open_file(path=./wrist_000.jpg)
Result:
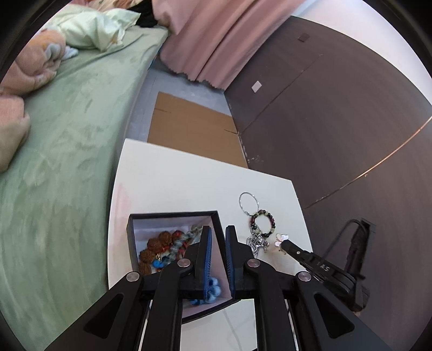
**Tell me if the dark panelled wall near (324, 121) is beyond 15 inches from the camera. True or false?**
True

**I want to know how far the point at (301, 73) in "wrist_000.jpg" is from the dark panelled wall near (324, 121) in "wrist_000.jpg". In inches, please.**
That's roughly 16.3 inches.

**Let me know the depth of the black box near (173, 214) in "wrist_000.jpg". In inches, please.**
Approximately 6.8 inches.

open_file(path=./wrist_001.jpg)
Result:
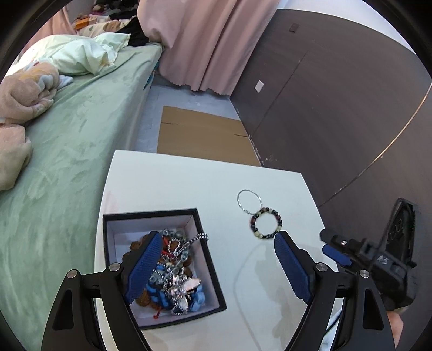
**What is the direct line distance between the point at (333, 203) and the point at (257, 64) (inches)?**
Just about 49.4 inches.

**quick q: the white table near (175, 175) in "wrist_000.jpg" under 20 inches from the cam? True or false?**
True

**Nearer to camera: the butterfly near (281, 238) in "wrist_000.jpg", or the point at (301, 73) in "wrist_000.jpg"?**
It looks like the butterfly near (281, 238) in "wrist_000.jpg" is nearer.

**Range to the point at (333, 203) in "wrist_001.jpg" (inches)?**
The point at (333, 203) in "wrist_001.jpg" sits about 23.8 inches away.

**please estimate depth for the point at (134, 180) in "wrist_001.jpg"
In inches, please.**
Somewhere near 9.1 inches.

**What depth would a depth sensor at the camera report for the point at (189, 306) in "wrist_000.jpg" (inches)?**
I'd say 6.5 inches.

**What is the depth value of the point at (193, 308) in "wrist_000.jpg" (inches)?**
About 6.0 inches from the camera.

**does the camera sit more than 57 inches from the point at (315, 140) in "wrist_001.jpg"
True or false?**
False

